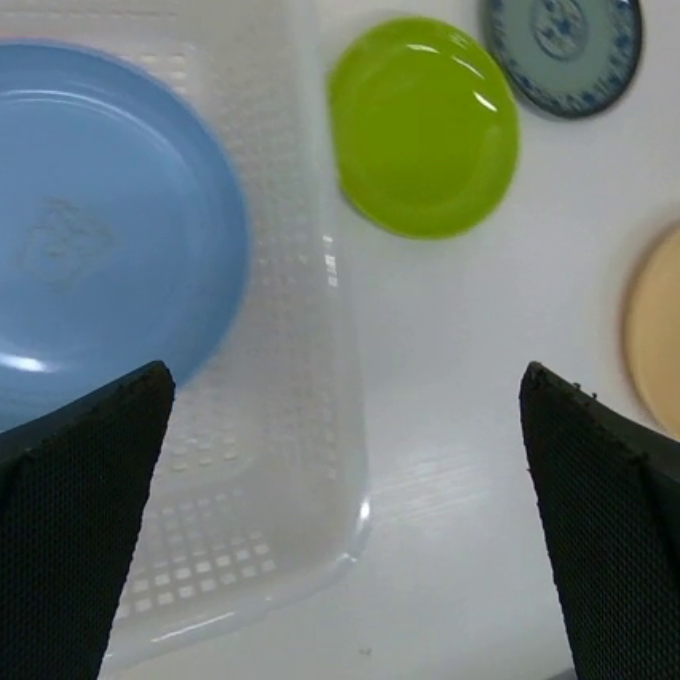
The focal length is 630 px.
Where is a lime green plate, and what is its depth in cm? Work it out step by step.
Position in the image: (425, 130)
Opposite edges: (424, 18), (424, 237)
Apparent size = 237 - 18 = 219 px
Actual size ~ 14.9 cm
Distance from the camera = focal length * actual size / apparent size = 630 * 14.9 / 219 = 42.9 cm
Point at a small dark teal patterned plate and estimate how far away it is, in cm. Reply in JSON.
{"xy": [564, 13], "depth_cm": 48.8}
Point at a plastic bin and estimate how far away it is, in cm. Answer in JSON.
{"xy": [256, 519], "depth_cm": 35.7}
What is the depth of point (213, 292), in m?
0.347
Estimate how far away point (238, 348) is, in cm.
39.1
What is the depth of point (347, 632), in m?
0.435
